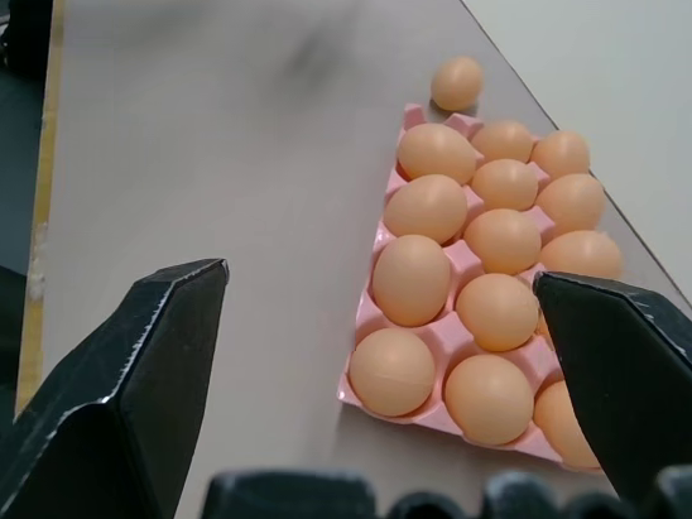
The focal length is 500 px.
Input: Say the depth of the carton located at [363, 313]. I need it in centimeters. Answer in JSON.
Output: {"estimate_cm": 24.2}
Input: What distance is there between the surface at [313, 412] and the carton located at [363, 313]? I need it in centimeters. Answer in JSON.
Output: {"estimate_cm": 5.3}
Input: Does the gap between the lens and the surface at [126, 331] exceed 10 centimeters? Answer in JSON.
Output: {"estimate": false}
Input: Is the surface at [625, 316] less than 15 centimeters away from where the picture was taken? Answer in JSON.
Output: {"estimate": true}
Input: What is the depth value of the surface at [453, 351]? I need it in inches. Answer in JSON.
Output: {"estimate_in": 9.3}
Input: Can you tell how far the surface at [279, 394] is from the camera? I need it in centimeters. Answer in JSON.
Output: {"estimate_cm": 24.3}
